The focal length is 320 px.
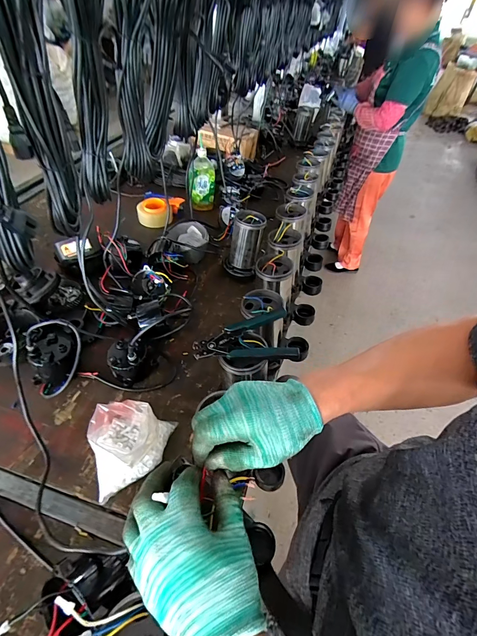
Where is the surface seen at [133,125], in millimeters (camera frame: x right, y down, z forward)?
(-216, -396, 647)

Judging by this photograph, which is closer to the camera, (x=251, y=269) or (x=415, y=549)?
(x=415, y=549)

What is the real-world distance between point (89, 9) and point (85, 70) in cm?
7.4

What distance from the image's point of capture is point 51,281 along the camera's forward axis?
804mm

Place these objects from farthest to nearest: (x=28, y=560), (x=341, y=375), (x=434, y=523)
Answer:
1. (x=28, y=560)
2. (x=341, y=375)
3. (x=434, y=523)

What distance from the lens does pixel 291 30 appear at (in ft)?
4.380

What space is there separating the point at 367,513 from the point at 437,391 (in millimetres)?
158

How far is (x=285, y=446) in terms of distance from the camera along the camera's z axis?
1.038 feet

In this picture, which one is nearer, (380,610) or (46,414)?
(380,610)

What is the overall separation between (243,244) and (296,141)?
1100mm

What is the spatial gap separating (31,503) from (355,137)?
80.46 inches

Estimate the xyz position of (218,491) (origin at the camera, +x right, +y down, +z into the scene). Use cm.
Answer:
(-2.0, 17.0, 30.8)

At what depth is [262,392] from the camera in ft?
1.099

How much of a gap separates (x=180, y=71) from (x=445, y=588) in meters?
0.941

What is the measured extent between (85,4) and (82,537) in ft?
2.607

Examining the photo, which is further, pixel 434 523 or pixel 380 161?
pixel 380 161

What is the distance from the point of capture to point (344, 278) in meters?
2.178

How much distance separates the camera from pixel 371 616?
0.251 meters

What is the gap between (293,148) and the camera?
65.60 inches

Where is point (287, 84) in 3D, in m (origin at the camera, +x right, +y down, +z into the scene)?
(0.318, -1.503, 2.032)

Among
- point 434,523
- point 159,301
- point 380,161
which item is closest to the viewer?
point 434,523

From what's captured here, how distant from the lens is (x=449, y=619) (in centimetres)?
19.1

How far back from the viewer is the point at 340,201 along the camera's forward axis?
1.980 metres
